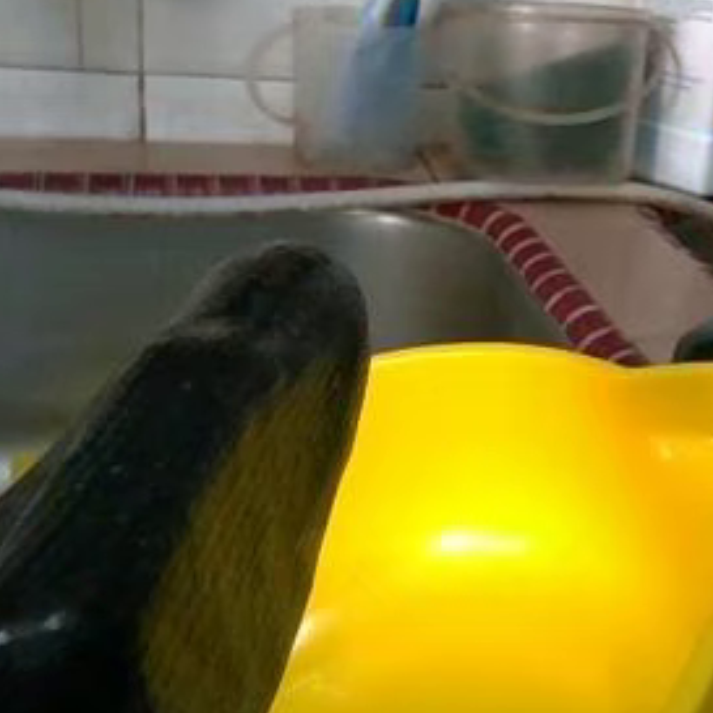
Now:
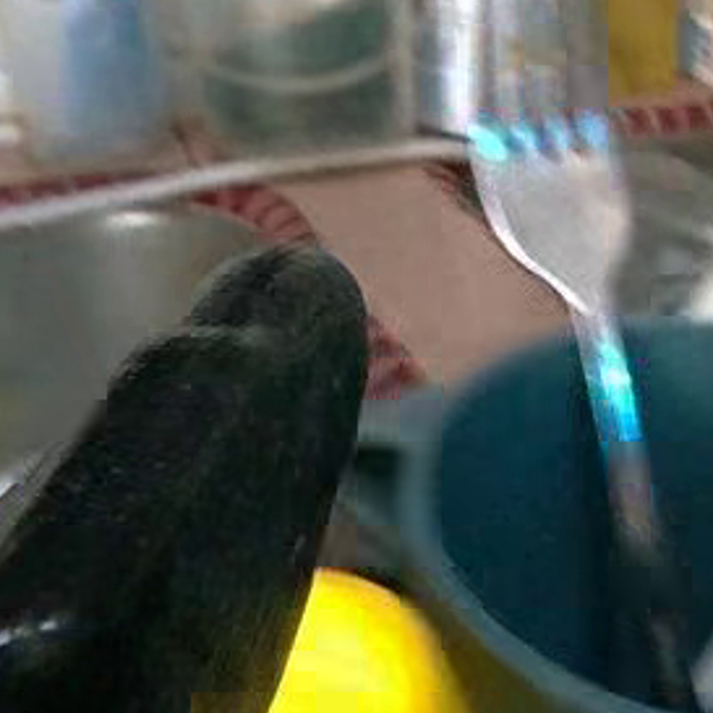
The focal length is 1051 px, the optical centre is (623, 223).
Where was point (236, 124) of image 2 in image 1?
[483, 147]
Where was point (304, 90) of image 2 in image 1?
[549, 123]
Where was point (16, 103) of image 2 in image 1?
[298, 109]
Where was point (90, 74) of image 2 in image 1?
[366, 91]
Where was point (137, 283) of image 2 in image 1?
[378, 275]
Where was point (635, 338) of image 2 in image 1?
out of view
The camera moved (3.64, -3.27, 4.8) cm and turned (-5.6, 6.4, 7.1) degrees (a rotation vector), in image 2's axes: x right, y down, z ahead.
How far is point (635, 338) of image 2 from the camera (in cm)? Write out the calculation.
Match in image 1: out of view, so can't triangulate
Depth ≈ 17.0 cm
